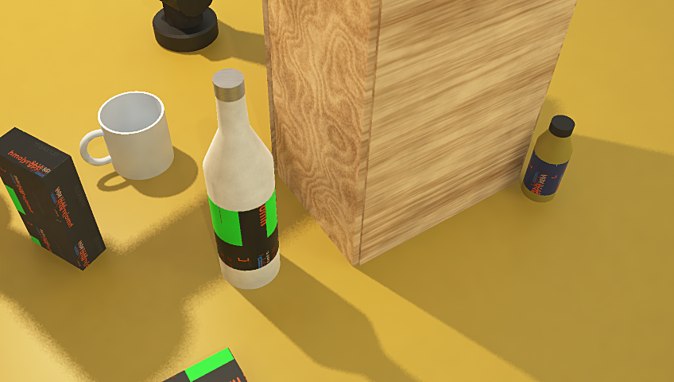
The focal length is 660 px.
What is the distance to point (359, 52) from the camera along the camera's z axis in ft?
2.048

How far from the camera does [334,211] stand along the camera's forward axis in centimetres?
83.6

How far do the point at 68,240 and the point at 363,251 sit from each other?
359 mm

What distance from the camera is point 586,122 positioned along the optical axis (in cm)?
105.8

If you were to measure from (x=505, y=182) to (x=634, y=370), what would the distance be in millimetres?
301

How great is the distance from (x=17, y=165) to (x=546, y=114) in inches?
30.46

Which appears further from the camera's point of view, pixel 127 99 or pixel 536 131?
pixel 536 131

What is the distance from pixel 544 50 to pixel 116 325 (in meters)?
0.600

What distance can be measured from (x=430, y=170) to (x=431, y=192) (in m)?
0.046

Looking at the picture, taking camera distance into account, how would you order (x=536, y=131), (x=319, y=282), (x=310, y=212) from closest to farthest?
(x=319, y=282) < (x=310, y=212) < (x=536, y=131)

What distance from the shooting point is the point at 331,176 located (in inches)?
31.48

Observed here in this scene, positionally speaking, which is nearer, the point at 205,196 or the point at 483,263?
the point at 483,263

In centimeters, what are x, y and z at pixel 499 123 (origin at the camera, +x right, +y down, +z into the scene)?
(20.3, -8.4, 82.7)

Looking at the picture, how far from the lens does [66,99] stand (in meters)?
1.063

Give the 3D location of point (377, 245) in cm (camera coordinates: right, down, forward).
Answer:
(5.3, 7.0, 85.2)

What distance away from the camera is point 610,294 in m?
0.839

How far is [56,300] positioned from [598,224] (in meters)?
0.717

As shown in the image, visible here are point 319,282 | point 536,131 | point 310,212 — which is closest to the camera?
point 319,282

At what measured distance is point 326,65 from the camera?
2.274ft

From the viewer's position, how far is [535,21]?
727mm

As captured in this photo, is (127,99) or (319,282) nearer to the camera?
(319,282)

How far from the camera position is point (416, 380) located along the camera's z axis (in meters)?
0.754

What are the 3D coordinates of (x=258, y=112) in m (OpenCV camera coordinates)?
(-0.124, -0.124, 1.055)
